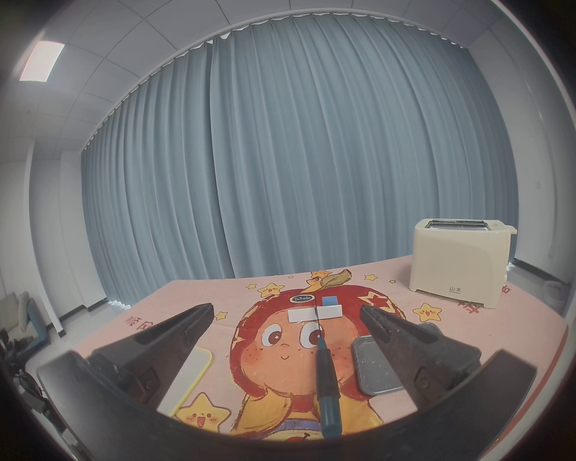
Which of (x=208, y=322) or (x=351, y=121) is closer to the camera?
(x=208, y=322)

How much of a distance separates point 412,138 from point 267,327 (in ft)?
4.42

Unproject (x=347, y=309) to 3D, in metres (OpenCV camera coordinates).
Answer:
(0.135, 0.179, 0.317)

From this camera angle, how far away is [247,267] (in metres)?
1.11

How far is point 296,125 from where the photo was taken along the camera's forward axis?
905 mm

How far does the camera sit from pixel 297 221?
1.02 metres

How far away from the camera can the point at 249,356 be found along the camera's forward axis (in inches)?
9.10

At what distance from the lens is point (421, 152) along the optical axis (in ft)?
2.68

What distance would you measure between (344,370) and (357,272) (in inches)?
13.17

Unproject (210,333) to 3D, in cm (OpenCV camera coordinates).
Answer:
(-17.5, 23.6, 29.3)

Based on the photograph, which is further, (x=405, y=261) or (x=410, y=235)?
(x=410, y=235)

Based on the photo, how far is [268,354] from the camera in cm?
23.2

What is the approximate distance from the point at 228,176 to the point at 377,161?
101.0 centimetres

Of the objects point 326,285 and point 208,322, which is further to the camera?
point 326,285

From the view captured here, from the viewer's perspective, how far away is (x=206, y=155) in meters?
0.99

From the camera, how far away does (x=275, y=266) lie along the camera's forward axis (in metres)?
1.11

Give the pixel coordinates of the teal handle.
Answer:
(329,385)

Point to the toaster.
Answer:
(461, 260)

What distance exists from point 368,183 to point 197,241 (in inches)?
50.60
